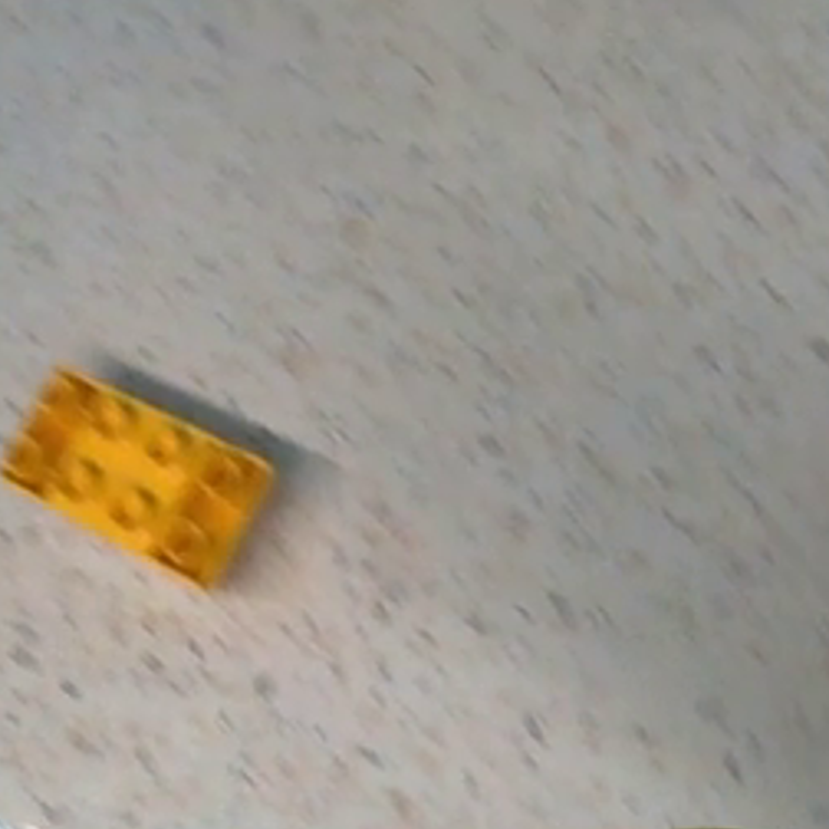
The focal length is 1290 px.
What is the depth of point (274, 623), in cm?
28.8
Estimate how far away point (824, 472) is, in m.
0.256
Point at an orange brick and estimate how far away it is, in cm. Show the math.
Pixel: (136, 472)
Endpoints: (107, 539), (170, 412)
Size in the image = √((170 - 107)² + (539 - 412)²) = 142 px
Real size ≈ 3.2 cm
Distance = focal length · real size / size in the image = 1290 · 3.2 / 142 = 29.1 cm
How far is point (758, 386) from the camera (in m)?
0.266
